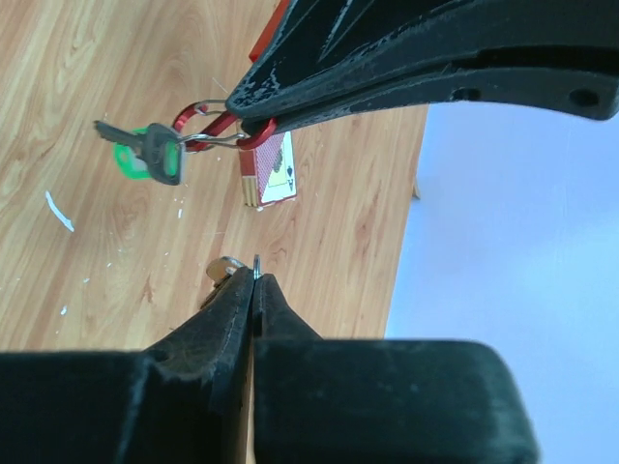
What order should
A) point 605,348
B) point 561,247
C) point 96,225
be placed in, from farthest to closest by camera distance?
point 561,247 → point 605,348 → point 96,225

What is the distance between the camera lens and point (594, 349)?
612 millimetres

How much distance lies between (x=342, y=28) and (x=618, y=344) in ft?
2.15

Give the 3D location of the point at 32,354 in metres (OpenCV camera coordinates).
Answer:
(-0.024, 0.011, 0.033)

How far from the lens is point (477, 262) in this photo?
725 mm

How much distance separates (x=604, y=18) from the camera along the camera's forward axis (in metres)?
0.10

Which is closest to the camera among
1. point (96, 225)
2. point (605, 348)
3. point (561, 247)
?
point (96, 225)

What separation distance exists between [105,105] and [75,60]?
0.04 m

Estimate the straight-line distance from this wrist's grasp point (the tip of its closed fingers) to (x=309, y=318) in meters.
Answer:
0.41

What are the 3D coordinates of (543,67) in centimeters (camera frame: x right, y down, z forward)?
(6.5, -4.7, 12.2)

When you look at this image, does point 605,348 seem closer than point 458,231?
Yes

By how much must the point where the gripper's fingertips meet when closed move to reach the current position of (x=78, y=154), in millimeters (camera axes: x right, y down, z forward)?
(-149, -74, 140)

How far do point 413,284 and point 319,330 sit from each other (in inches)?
10.40

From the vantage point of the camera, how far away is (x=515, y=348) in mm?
660

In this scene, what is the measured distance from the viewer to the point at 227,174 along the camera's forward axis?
41.1 cm

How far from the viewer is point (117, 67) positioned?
308mm

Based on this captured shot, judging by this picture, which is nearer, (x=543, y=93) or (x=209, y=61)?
(x=543, y=93)

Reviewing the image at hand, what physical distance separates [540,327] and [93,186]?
25.29 inches

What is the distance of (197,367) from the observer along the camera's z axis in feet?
0.22

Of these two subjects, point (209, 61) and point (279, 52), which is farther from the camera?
point (209, 61)

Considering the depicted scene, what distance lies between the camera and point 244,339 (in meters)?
0.09

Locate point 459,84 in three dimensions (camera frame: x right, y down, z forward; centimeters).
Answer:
(4.8, -4.7, 13.7)

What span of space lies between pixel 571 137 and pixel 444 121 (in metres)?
0.21

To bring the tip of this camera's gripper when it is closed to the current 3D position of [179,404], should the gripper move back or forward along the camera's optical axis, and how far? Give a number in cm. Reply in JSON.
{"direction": "back", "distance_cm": 10.2}

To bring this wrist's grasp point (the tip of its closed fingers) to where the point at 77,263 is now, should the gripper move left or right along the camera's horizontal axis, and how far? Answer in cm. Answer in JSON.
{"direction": "left", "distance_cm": 15.2}

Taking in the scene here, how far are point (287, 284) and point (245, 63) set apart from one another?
0.26m

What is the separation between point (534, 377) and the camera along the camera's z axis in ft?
2.09
